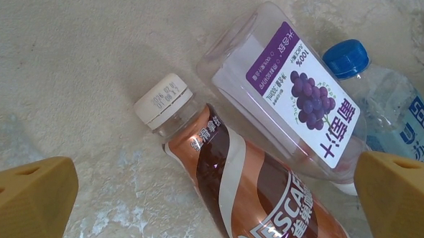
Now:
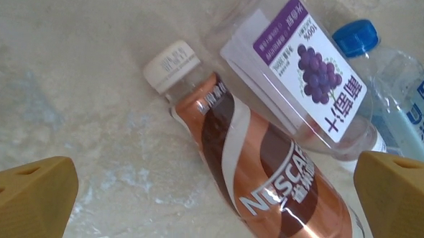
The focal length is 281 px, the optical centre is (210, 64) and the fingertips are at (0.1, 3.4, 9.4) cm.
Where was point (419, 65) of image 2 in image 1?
[409, 84]
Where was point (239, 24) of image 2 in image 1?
[231, 53]
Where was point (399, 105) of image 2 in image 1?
[393, 125]
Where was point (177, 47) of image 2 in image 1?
[169, 82]
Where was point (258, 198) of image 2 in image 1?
[257, 237]
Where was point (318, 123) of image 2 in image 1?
[313, 150]
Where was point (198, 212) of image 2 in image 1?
out of view
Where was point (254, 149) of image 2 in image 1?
[251, 183]
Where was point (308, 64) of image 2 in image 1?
[301, 90]
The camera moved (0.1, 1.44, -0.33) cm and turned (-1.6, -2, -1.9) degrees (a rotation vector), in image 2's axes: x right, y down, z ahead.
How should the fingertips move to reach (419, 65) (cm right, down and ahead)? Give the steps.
Same point in image 1: (409, 84)
Lens distortion: small
Corrected for the turn = (409, 84) rotated by (1.6, 2, 1.9) degrees = (423, 83)
Parallax in y = 83 − 65 = 18 px
Pixels from centre = 83 − 64 = 19 px
Depth = (focal length × move down − pixels from centre × move ahead) / parallax = (281 × 1.44 − 19 × (-0.33)) / 18 = (404.64 − (-6.27)) / 18 = 410.91 / 18 = 22.8 cm
Right of the camera ≈ 17.2 cm
Down from the camera ≈ 0.1 cm
Offset = (right, down, depth) − fingertips = (17.2, 0.1, 22.8) − (0.1, 3.4, 9.4) = (17.1, -3.3, 13.4) cm
Between the fingers? no
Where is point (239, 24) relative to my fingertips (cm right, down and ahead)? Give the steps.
Same point in image 1: (231, 53)
Lens distortion: small
Corrected for the turn = (231, 53) rotated by (1.6, 2, 1.9) degrees = (241, 46)
Parallax in y = 46 − 24 = 22 px
Pixels from centre = 46 − 64 = -18 px
Depth = (focal length × move down − pixels from centre × move ahead) / parallax = (281 × 1.44 − (-18) × (-0.33)) / 22 = (404.64 − 5.94) / 22 = 398.7 / 22 = 18.1 cm
Right of the camera = (x − centre x) × depth / focal length = (239 − 210) × 18.1 / 281 = 1.9 cm
Down from the camera = (y − centre y) × depth / focal length = (24 − 64) × 18.1 / 281 = -2.6 cm
Offset = (right, down, depth) − fingertips = (1.9, -2.6, 18.1) − (0.1, 3.4, 9.4) = (1.8, -6.0, 8.7) cm
Between the fingers? no
